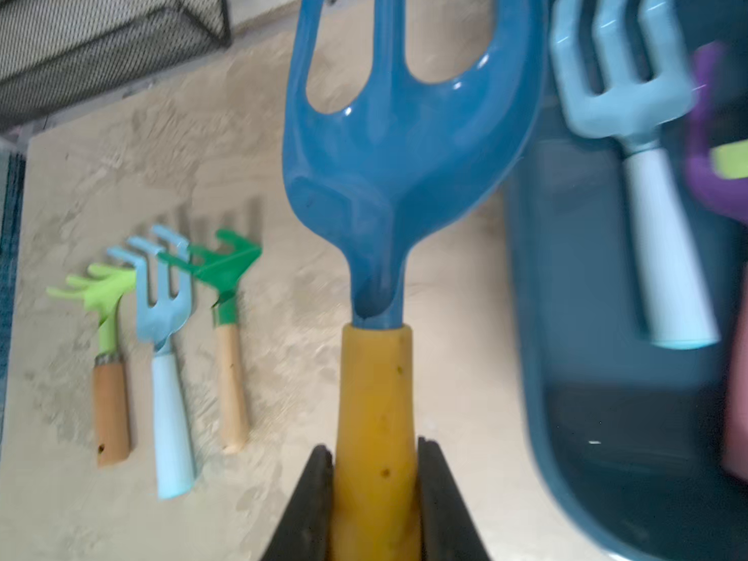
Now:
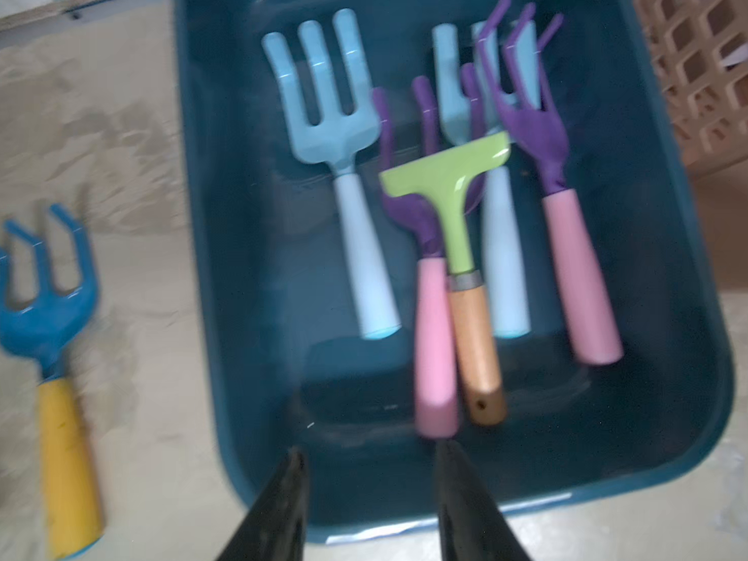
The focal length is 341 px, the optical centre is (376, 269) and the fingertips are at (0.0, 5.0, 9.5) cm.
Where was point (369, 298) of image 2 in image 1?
[674, 299]
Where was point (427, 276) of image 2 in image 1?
out of view
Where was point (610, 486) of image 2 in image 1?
out of view
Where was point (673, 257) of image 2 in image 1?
out of view
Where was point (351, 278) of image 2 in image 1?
[644, 272]
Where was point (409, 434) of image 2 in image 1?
[709, 473]
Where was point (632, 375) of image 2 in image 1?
out of view
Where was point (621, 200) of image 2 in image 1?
out of view
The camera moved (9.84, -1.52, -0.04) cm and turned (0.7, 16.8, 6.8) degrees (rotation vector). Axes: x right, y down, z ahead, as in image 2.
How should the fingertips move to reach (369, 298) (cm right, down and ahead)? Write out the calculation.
Match in image 1: (674, 299)
Lens distortion: small
Corrected for the turn = (674, 299) rotated by (-0.7, -16.8, -6.8) degrees = (532, 274)
Parallax in x = 532 - 369 = 163 px
Pixels from centre = 532 - 376 = 156 px
Depth = (focal length * move right - pixels from centre * move ahead) / parallax = (341 * 9.84 - 156 * (-0.04)) / 163 = (3355.44 - (-6.24)) / 163 = 3361.68 / 163 = 20.6 cm
Right of the camera: about -0.5 cm
Down from the camera: about 1.6 cm
Offset = (right, down, depth) - fingertips = (-0.5, 1.6, 20.6) - (0.0, 5.0, 9.5) = (-0.5, -3.4, 11.1) cm
Would closing now pinch that exact spot? no
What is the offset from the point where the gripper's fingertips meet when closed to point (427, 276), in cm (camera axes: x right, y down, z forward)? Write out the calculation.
Match in image 1: out of view, so can't triangulate
Estimated depth: about 20.4 cm
Right of the camera = (x - centre x) * depth / focal length = (427 - 376) * 20.4 / 341 = 3.1 cm
Down from the camera = (y - centre y) * depth / focal length = (276 - 269) * 20.4 / 341 = 0.4 cm
Offset = (right, down, depth) - fingertips = (3.1, 0.4, 20.4) - (0.0, 5.0, 9.5) = (3.1, -4.6, 10.9) cm
Would closing now pinch that exact spot? no
